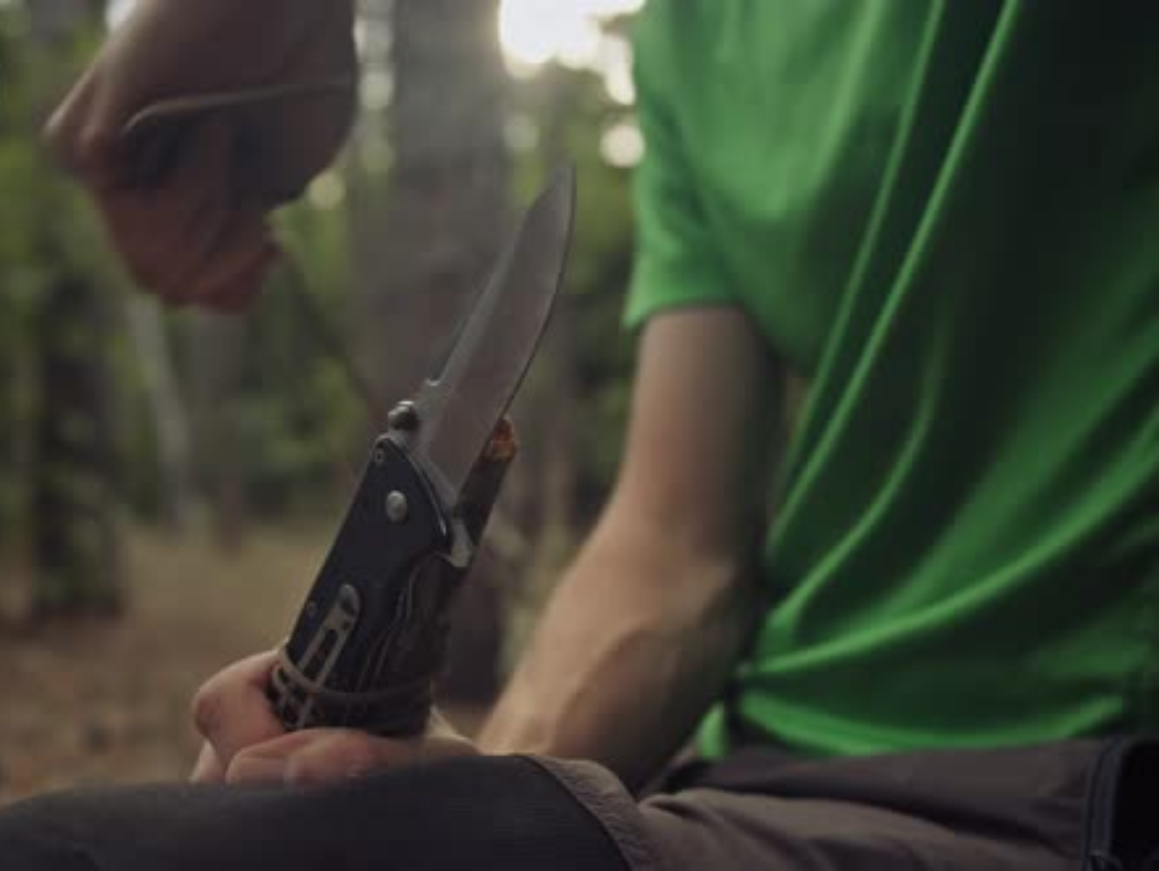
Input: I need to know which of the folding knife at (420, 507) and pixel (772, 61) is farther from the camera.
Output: Pixel (772, 61)
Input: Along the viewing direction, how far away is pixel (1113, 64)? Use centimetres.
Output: 63.5 cm
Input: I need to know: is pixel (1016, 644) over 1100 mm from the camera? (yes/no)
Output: No
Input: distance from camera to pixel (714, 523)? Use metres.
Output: 0.748 m
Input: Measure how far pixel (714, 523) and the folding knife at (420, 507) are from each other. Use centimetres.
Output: 23.0 cm
